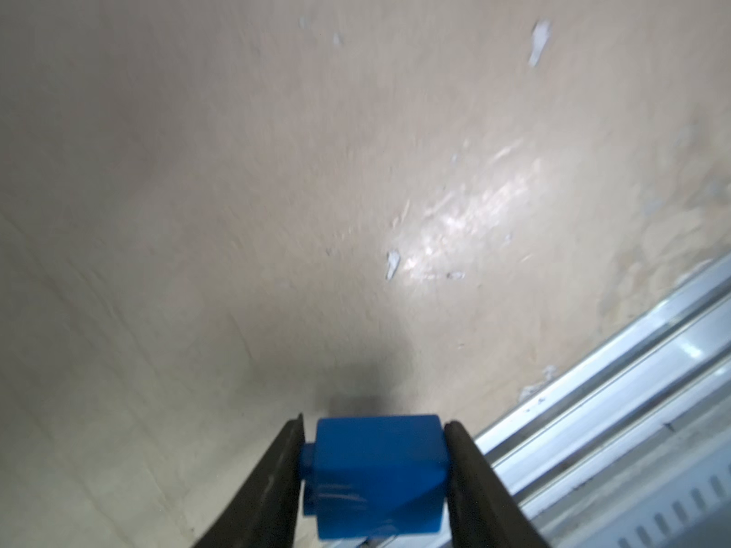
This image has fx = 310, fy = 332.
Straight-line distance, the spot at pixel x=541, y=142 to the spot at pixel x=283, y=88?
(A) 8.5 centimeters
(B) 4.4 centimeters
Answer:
(A) 8.5 centimeters
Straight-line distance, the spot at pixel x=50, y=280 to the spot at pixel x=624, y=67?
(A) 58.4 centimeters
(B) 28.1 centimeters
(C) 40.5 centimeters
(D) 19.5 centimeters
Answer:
(D) 19.5 centimeters
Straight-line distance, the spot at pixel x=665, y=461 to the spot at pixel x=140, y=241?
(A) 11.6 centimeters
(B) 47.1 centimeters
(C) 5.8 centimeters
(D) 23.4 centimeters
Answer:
(D) 23.4 centimeters
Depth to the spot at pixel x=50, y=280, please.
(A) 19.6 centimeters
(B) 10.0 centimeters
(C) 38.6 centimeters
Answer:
(B) 10.0 centimeters
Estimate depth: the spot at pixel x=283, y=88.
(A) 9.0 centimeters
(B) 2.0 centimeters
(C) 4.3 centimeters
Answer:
(A) 9.0 centimeters
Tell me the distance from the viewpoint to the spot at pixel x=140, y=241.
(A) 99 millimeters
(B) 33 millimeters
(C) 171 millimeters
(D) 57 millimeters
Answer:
(A) 99 millimeters
